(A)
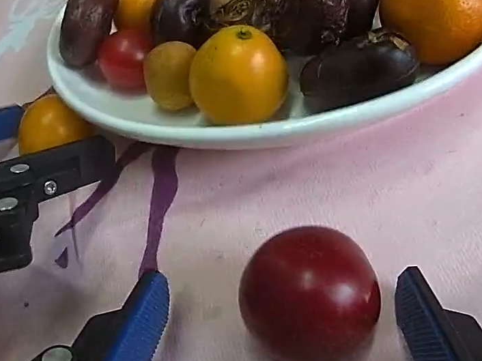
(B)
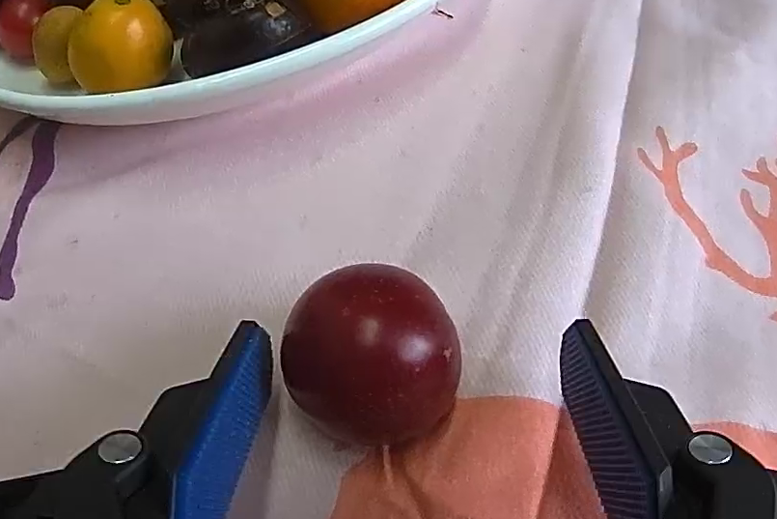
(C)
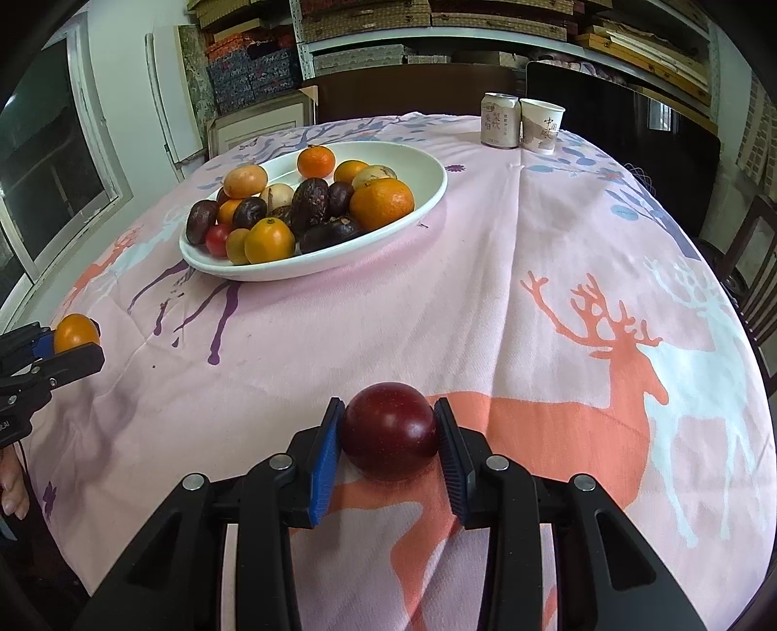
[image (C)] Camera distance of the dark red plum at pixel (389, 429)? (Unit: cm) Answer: 9.8 cm
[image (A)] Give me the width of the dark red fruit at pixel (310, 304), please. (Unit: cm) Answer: 3.7 cm
